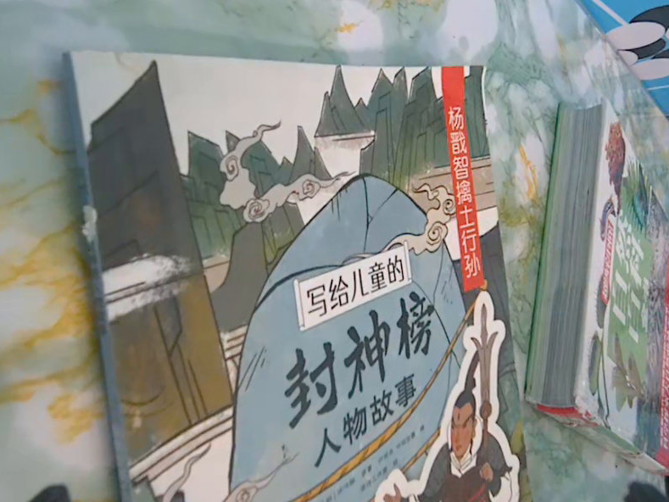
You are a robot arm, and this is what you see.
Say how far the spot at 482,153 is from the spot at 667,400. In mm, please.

317

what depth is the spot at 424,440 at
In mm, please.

225

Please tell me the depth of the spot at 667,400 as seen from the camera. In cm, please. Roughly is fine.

46

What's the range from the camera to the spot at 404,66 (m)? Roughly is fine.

0.23

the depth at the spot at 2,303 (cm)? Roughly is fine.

11

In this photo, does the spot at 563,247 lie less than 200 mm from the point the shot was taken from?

no

